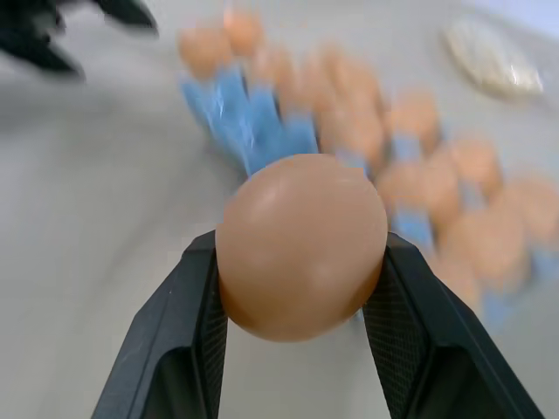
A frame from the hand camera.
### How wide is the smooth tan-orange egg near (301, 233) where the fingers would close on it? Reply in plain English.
To grasp the smooth tan-orange egg near (301, 233), the gripper must open about 3.6 centimeters.

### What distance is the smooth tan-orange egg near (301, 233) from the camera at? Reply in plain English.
The scene depth at the smooth tan-orange egg near (301, 233) is 6.9 centimeters.

